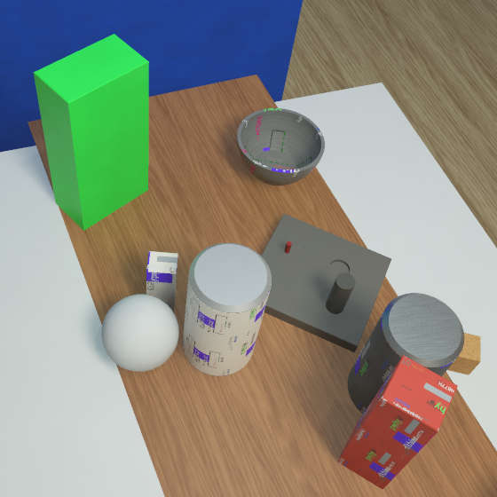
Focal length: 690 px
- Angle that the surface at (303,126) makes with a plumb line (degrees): 12 deg
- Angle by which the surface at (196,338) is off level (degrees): 90 deg
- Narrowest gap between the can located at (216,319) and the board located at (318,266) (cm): 2.0 centimetres
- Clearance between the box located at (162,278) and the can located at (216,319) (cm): 1.9 centimetres
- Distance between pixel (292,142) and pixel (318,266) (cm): 16.9 centimetres
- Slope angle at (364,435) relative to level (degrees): 90 deg
